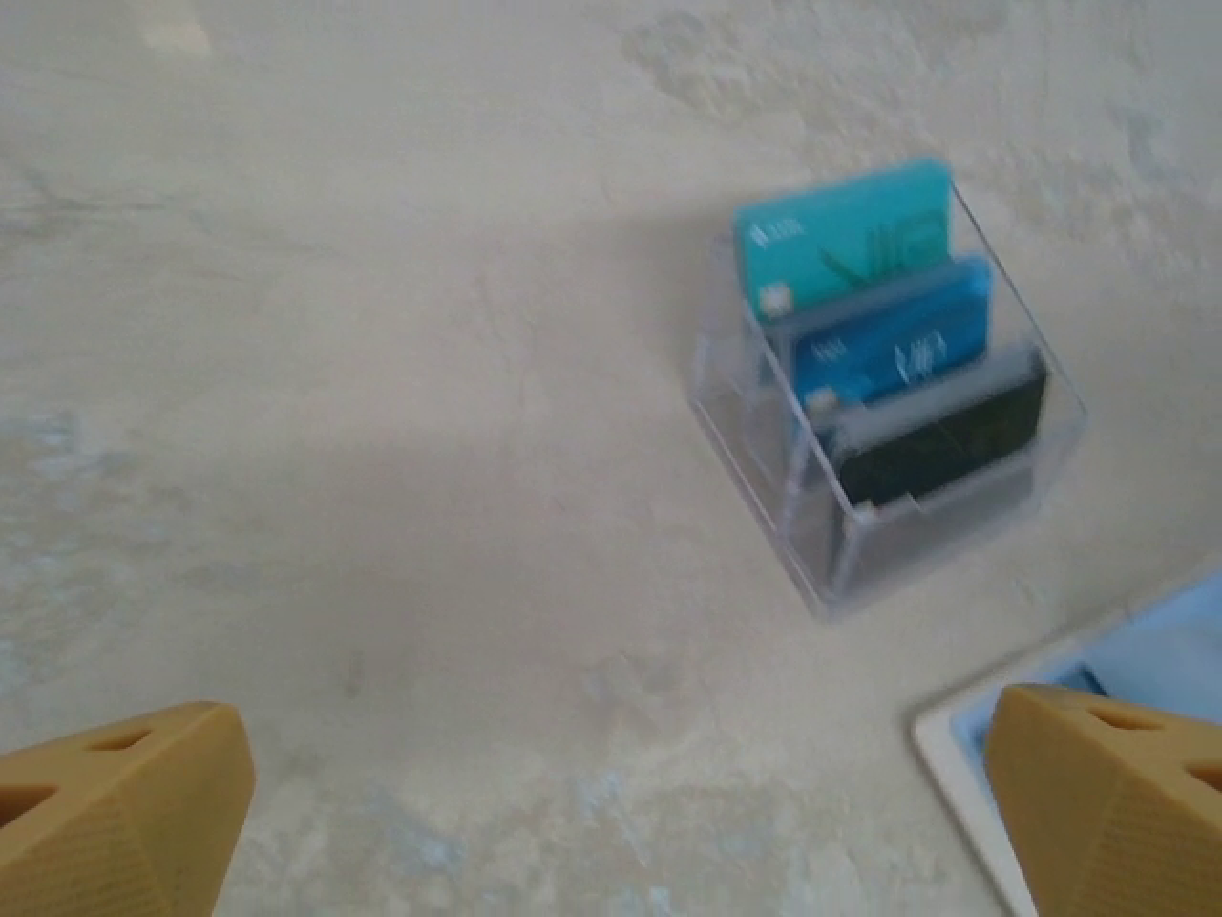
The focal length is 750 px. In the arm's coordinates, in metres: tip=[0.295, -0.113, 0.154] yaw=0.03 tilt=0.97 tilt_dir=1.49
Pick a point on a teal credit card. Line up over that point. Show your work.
Teal credit card: pixel (812, 247)
Spot straight below the gripper: (532, 804)
Gap right in the picture ≈ 0.078 m
Gap up in the picture ≈ 0.162 m
Picture right, in the arm's axes = (cos(yaw), sin(yaw)) = (cos(0.03), sin(0.03)) = (1.000, 0.030)
Picture up, in the arm's axes = (-sin(yaw), cos(yaw)) = (-0.030, 1.000)
Move = gap right × picture right + gap up × picture up = 0.078 × (1.000, 0.030) + 0.162 × (-0.030, 1.000) = (0.073, 0.164) m
New position = tip + move = (0.295, -0.113) + (0.073, 0.164) = (0.368, 0.051) m
Distance to move = √(0.073² + 0.164²) = 0.180 m
Lined up already (within 0.02 m)? 0.180 ≥ 0.02, so no
